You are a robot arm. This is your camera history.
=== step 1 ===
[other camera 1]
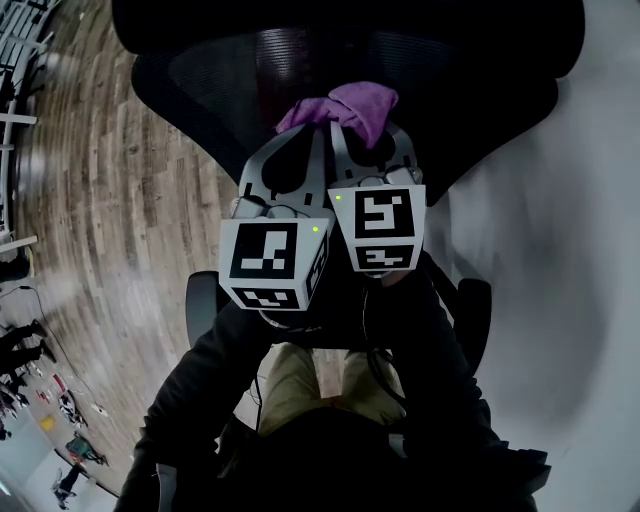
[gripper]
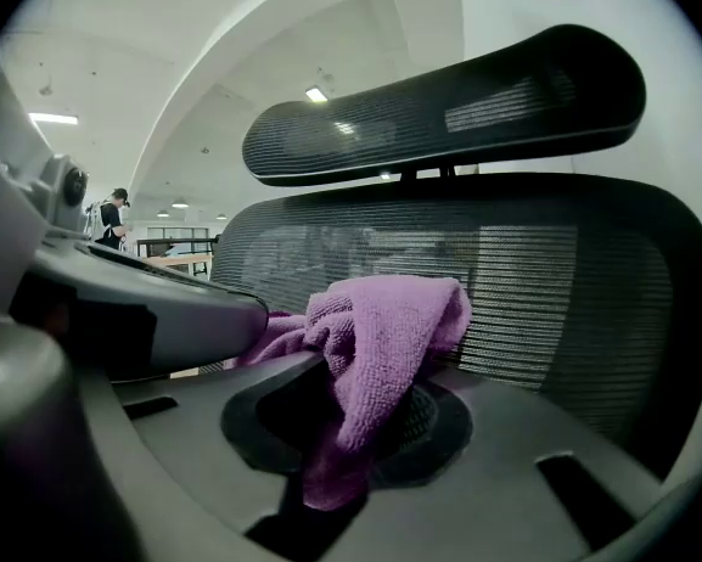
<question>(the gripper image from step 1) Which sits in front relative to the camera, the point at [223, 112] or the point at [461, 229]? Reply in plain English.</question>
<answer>Should be the point at [461, 229].</answer>
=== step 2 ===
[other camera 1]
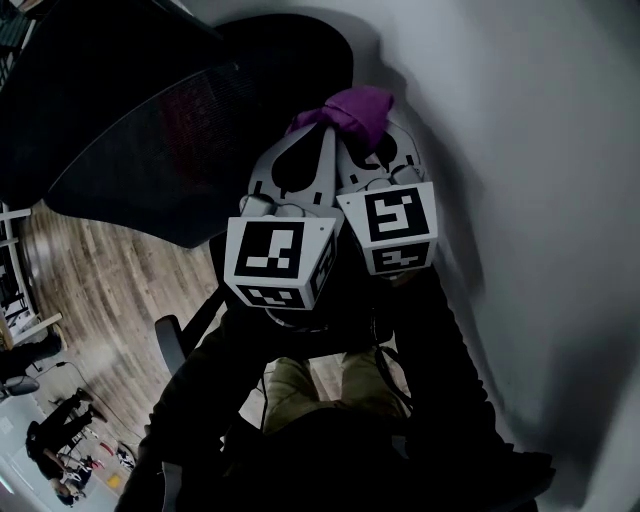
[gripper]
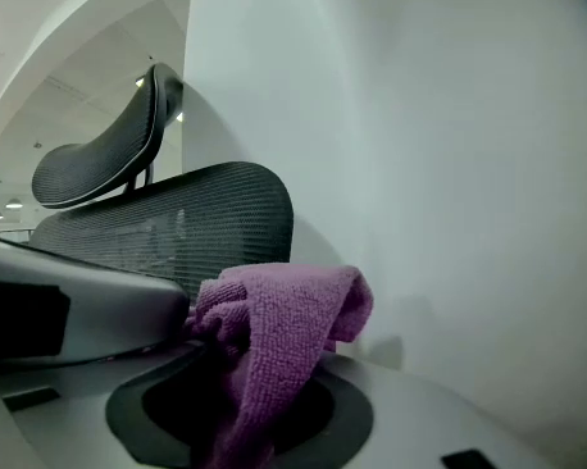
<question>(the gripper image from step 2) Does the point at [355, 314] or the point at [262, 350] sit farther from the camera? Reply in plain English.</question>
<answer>The point at [355, 314] is further away.</answer>
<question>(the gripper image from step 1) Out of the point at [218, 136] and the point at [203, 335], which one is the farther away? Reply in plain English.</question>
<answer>The point at [218, 136], I'd say.</answer>
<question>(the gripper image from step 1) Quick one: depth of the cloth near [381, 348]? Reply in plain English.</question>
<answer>Approximately 7.0 centimetres.</answer>
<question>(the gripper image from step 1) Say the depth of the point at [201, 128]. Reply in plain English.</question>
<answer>213.3 centimetres from the camera.</answer>
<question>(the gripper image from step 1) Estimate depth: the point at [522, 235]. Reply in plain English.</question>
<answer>10.3 centimetres.</answer>
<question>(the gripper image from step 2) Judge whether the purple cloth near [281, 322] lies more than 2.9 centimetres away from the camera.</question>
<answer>Yes</answer>
